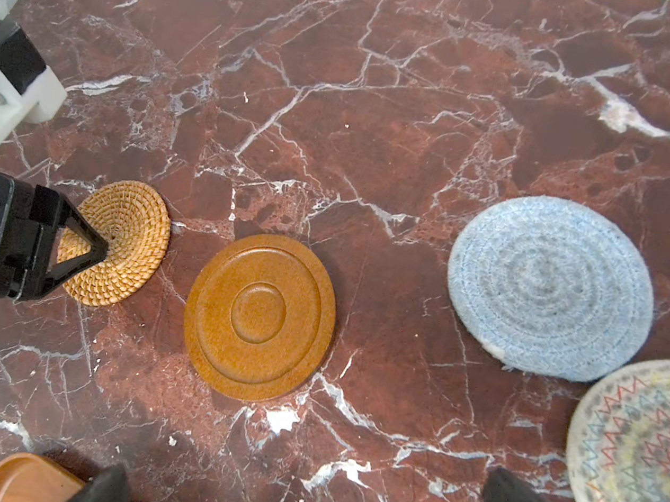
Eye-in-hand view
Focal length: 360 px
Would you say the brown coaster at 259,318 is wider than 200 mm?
No
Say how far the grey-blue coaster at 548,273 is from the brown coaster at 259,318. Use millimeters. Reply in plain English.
Between the grey-blue coaster at 548,273 and the brown coaster at 259,318, the distance is 183 mm.
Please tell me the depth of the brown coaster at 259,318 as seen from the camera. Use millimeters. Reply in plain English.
In this image, the depth of the brown coaster at 259,318 is roughly 248 mm.
